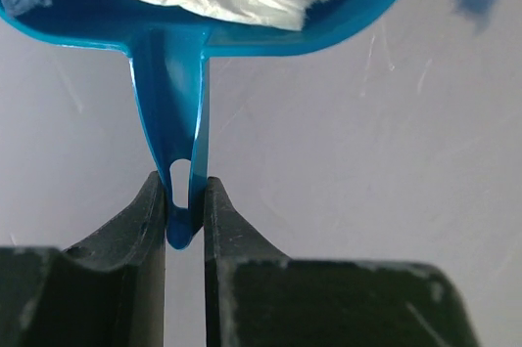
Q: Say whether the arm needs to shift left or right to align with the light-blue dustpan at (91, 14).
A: Looks like left.
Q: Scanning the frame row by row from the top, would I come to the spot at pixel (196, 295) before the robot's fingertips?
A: No.
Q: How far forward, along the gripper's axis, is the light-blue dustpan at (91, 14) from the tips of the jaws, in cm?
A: Roughly 1.4 centimeters ahead of the tips.
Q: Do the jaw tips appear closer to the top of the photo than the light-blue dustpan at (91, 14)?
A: No.
